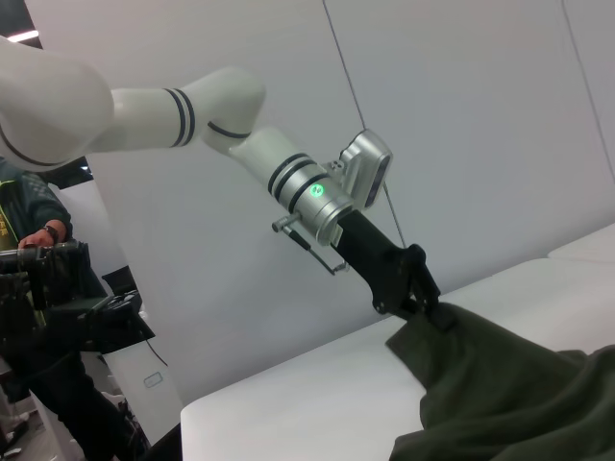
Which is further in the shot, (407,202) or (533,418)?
(407,202)

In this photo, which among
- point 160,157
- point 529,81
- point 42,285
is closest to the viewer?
point 160,157

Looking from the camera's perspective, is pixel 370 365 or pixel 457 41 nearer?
pixel 370 365

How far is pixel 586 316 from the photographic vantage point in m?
0.634

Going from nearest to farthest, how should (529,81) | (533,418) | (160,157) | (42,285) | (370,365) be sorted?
(533,418) → (370,365) → (160,157) → (529,81) → (42,285)

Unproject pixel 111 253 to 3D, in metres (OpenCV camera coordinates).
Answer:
(-0.767, 0.077, 2.227)

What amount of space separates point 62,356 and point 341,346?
1093 millimetres

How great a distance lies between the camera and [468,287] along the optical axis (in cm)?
90.3

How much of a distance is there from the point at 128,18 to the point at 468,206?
0.585 metres

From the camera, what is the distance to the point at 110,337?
1642 mm

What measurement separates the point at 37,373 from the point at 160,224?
39.98 inches

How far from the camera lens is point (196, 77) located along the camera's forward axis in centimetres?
84.9

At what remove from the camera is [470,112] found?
0.946 meters

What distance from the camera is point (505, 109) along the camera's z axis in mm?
959

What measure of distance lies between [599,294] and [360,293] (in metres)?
0.342

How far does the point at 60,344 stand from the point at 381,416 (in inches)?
51.23

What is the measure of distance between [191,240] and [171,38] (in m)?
0.290

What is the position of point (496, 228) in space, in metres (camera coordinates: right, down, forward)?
(0.298, -0.008, 0.955)

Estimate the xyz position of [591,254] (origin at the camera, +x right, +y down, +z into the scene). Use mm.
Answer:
(403, 31, 852)

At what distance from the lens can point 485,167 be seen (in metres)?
0.952

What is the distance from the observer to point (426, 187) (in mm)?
932

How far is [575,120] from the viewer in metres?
0.986
